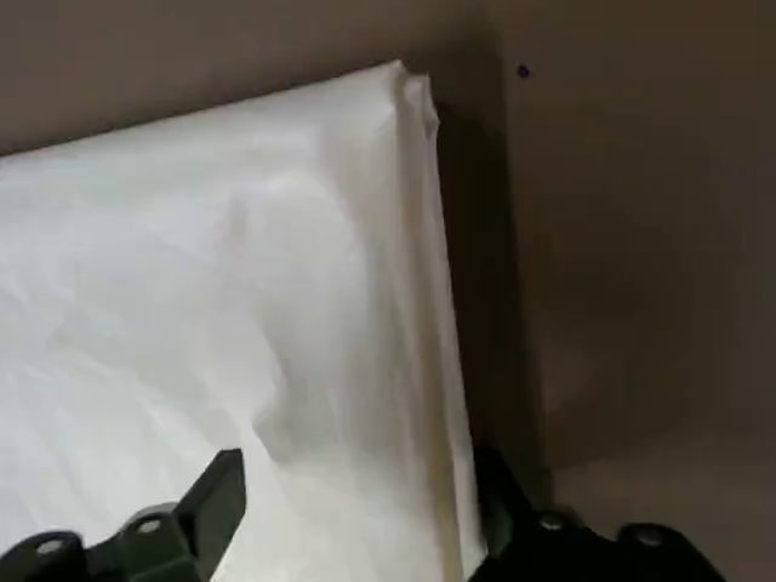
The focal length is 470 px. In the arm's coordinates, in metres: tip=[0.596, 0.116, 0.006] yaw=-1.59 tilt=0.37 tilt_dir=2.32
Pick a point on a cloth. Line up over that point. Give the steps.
Cloth: at (244, 268)
Going straight down, the gripper lands at: (363, 457)
Error right in the picture ≈ -0.030 m
Error up in the picture ≈ 0.066 m
Picture right, in the arm's axes = (cos(yaw), sin(yaw)) = (cos(-1.59), sin(-1.59)) = (-0.019, -1.000)
Picture up, in the arm's axes = (-sin(yaw), cos(yaw)) = (1.000, -0.019)
Move = error right × picture right + error up × picture up = -0.030 × (-0.019, -1.000) + 0.066 × (1.000, -0.019) = (0.067, 0.029) m
Target = tip + move = (0.596, 0.116) + (0.067, 0.029) = (0.663, 0.145) m
Distance to move = √(0.067² + 0.029²) = 0.073 m
Lined up before moving (within 0.02 m)? 0.073 ≥ 0.02, so no
